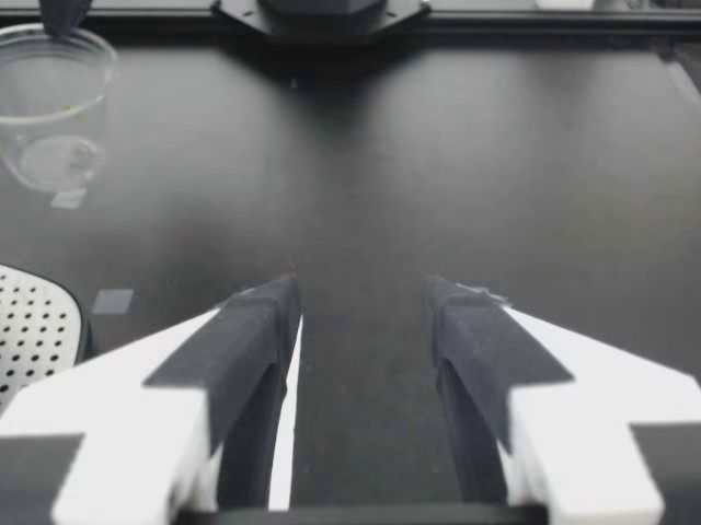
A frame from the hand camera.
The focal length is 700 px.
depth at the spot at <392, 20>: 23.7 in
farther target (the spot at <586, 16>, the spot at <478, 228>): the spot at <586, 16>
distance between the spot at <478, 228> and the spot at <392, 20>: 9.6 in
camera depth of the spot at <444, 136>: 20.7 in
